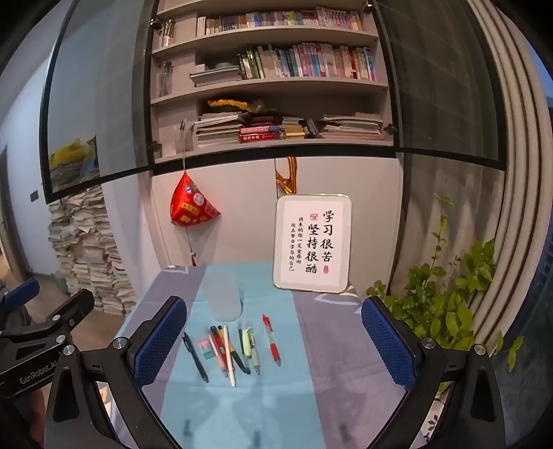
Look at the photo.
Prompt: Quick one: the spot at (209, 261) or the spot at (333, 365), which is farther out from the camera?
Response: spot at (209, 261)

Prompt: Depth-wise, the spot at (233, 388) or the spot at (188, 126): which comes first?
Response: spot at (233, 388)

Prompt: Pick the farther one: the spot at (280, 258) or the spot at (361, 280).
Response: spot at (361, 280)

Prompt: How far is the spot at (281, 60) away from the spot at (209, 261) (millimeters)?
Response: 969

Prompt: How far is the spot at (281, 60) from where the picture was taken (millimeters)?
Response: 713

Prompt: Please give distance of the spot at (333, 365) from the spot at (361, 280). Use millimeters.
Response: 723

